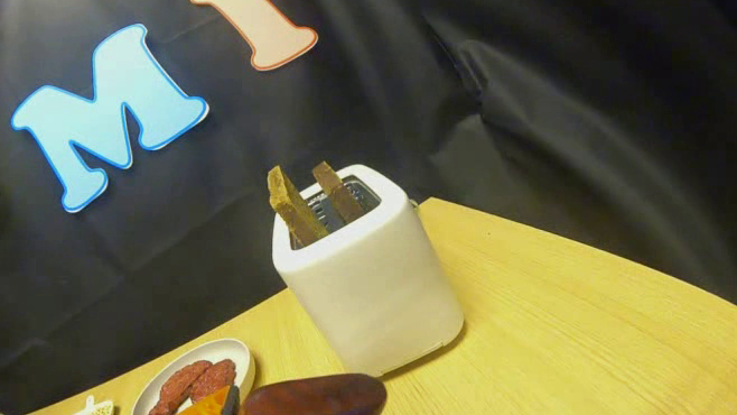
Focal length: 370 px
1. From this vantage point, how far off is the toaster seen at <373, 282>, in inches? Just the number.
10.6
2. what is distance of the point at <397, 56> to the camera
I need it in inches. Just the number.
28.4
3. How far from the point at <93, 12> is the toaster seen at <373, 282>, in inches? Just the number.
33.1
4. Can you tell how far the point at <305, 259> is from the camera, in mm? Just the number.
260
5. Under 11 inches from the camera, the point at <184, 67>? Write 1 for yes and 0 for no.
0
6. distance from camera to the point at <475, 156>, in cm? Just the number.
77.5
